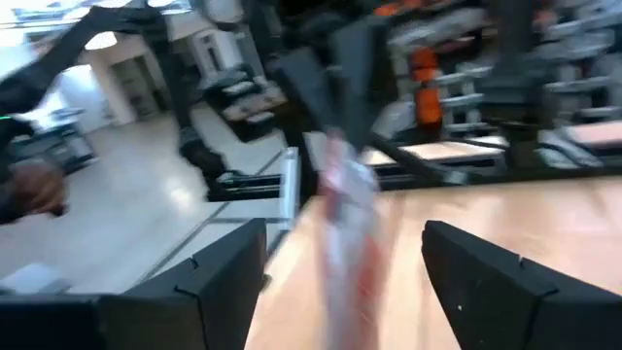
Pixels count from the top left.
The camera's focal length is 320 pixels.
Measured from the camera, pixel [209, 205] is 2.75 m away.
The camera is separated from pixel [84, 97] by 4.88 m.
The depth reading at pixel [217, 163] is 0.70 m.
